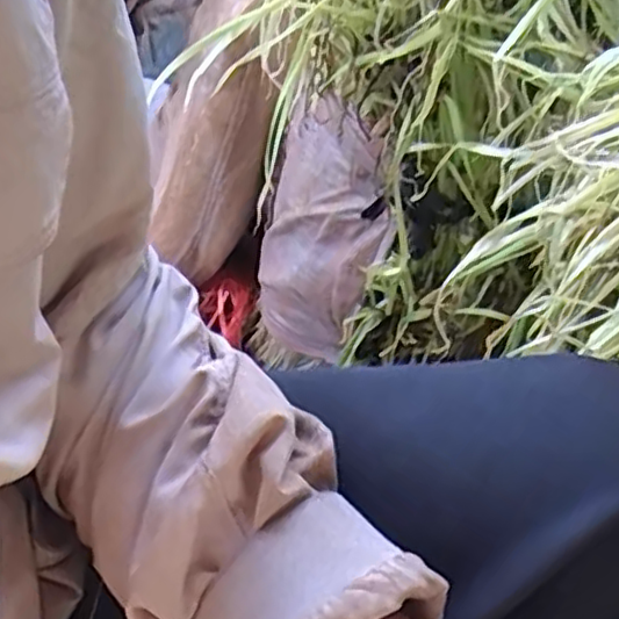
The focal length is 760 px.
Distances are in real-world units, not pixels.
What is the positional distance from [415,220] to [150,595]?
0.475 meters

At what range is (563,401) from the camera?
12.99 inches

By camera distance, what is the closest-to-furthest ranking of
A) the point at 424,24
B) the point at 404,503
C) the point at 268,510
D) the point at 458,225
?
the point at 268,510 < the point at 404,503 < the point at 424,24 < the point at 458,225

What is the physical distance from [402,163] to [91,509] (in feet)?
1.482

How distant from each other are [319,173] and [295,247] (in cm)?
8.8

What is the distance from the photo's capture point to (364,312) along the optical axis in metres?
0.740

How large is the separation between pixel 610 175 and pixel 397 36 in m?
0.239

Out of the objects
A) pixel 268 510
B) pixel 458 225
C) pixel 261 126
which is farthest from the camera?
pixel 261 126

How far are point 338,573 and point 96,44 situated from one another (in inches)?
8.16

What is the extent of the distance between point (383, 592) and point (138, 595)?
8.7 cm

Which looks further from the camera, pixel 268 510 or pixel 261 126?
pixel 261 126

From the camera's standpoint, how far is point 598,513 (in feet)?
0.964

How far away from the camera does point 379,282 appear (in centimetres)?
74.5

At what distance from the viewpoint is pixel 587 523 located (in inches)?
11.54

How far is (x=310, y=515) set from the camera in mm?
292

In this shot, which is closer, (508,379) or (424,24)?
(508,379)

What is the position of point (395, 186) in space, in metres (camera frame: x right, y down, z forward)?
(0.076, -0.110, 0.680)

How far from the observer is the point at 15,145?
21.9cm

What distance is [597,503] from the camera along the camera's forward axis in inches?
11.51

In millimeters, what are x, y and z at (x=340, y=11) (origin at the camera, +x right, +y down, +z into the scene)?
(26, -245, 628)

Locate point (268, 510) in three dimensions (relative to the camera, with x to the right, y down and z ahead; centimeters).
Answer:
(-1.5, 7.6, 28.6)

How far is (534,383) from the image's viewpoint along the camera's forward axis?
34.0cm
